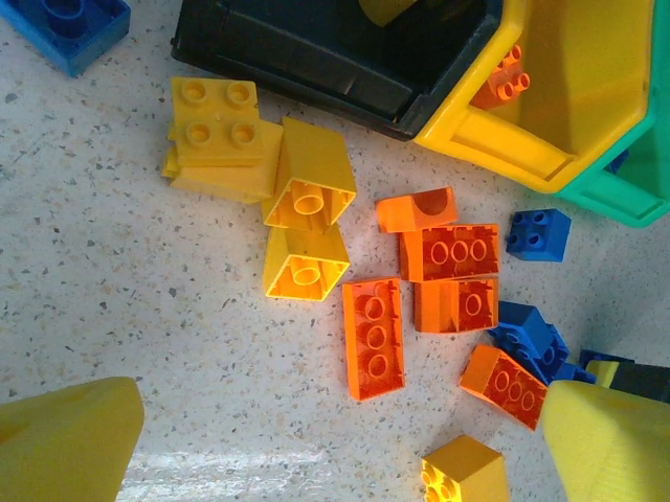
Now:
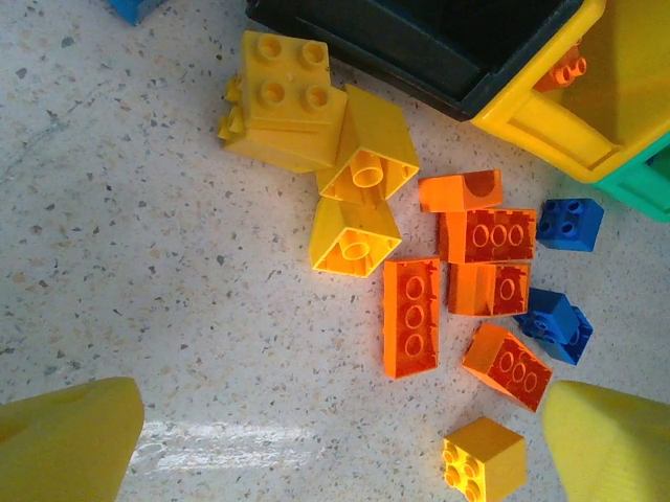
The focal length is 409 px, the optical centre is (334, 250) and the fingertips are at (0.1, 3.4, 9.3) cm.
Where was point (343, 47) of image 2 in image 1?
[278, 83]
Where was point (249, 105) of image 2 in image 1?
[178, 145]
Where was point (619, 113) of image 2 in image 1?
[571, 124]
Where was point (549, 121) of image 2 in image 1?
[494, 136]
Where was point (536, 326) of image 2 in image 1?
[509, 340]
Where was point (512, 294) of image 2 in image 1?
[479, 309]
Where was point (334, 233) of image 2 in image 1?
[281, 260]
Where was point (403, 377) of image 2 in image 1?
[369, 398]
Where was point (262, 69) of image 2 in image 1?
[188, 111]
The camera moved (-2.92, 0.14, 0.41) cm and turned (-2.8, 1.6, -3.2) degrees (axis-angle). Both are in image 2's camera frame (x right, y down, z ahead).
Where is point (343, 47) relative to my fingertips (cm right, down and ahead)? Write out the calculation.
Match in image 1: (278, 83)
Lens distortion: small
Corrected for the turn = (278, 83) rotated by (2.8, -1.6, 3.2) degrees = (275, 55)
Shift in x = 275 - 343 = -68 px
Pixels from centre = 275 - 334 = -59 px
Depth = (focal length * move right - pixels from centre * move ahead) / shift = (409 * (-2.92) - (-59) * 0.41) / (-68) = (-1194.28 - (-24.19)) / (-68) = -1170.09 / (-68) = 17.2 cm
Right of the camera = (x - centre x) * depth / focal length = (343 - 334) * 17.2 / 409 = 0.4 cm
Down from the camera = (y - centre y) * depth / focal length = (47 - 250) * 17.2 / 409 = -8.5 cm
Offset = (right, down, depth) - fingertips = (0.4, -8.5, 17.2) - (0.1, 3.4, 9.3) = (0.3, -11.9, 7.9) cm
Would closing now pinch that exact spot? no
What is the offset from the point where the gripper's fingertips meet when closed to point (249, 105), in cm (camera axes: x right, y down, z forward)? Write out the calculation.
Match in image 1: (178, 145)
Lens distortion: small
Corrected for the turn = (178, 145) rotated by (2.8, -1.6, 3.2) degrees = (169, 113)
Shift in x = 169 - 249 = -80 px
Pixels from centre = 169 - 334 = -165 px
Depth = (focal length * move right - pixels from centre * move ahead) / shift = (409 * (-2.92) - (-165) * 0.41) / (-80) = (-1194.28 - (-67.65)) / (-80) = -1126.63 / (-80) = 14.1 cm
Right of the camera = (x - centre x) * depth / focal length = (249 - 334) * 14.1 / 409 = -2.9 cm
Down from the camera = (y - centre y) * depth / focal length = (105 - 250) * 14.1 / 409 = -5.0 cm
Offset = (right, down, depth) - fingertips = (-2.9, -5.0, 14.1) - (0.1, 3.4, 9.3) = (-3.0, -8.4, 4.8) cm
Would closing now pinch that exact spot? no
